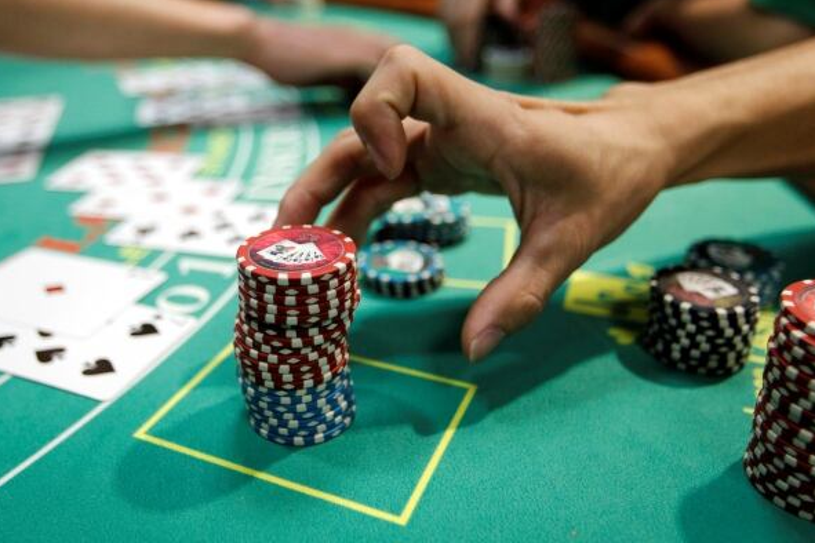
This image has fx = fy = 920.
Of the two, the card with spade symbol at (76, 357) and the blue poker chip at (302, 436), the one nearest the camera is the blue poker chip.
